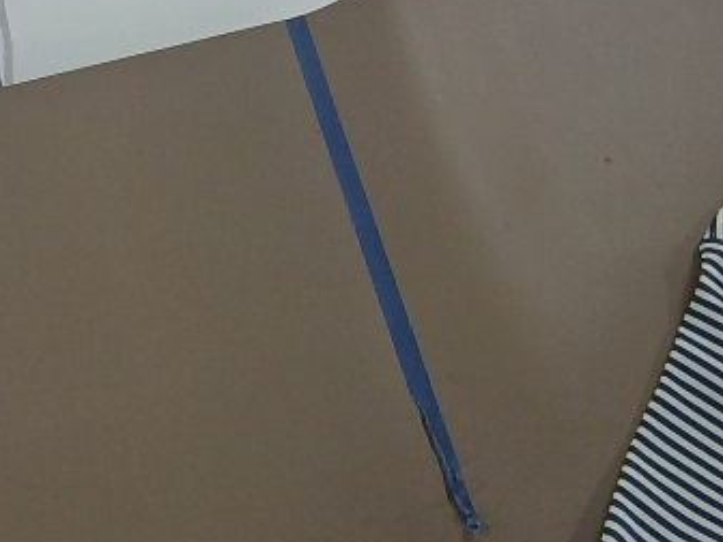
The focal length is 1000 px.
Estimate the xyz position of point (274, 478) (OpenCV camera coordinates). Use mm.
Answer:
(-36, 85, 421)

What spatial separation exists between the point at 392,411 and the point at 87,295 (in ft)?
0.467

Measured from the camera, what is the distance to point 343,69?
0.478 m

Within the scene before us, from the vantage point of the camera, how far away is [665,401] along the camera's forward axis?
0.439 meters

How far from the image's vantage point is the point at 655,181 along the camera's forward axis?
473 mm

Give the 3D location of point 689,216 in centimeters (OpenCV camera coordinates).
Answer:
(15.3, -2.6, 47.0)

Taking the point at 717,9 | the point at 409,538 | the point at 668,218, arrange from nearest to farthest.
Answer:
the point at 409,538 < the point at 668,218 < the point at 717,9

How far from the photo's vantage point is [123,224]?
450 mm

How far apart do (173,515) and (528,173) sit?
21.9 centimetres

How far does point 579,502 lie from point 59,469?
0.216 m

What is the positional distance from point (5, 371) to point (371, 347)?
0.157m

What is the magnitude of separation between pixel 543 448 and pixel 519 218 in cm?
10.3

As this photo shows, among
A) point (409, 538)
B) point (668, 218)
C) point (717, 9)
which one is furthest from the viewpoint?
point (717, 9)

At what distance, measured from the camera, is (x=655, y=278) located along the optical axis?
0.459 meters

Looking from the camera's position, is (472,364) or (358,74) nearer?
(472,364)

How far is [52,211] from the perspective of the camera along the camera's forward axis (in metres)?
0.450

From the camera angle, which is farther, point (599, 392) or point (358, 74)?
point (358, 74)

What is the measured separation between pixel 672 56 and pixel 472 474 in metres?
0.229

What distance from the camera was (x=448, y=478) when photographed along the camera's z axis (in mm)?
424

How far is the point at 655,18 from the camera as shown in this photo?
499mm

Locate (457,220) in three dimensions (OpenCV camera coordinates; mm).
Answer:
(44, -23, 460)

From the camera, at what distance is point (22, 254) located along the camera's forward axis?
444mm

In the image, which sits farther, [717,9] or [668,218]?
[717,9]
